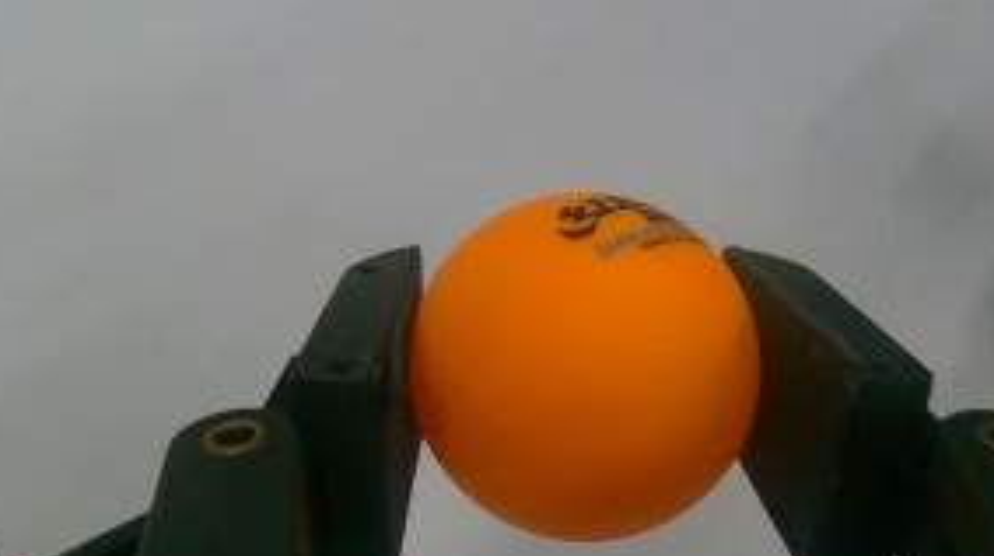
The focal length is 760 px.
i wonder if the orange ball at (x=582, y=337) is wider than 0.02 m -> yes
